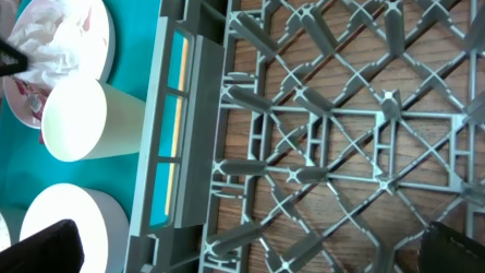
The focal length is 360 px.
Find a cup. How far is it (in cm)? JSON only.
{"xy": [93, 117], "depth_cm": 29.9}
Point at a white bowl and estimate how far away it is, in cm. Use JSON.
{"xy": [97, 69], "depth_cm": 41.6}
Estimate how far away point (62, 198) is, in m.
0.351
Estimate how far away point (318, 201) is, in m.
0.288
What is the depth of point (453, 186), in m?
0.244
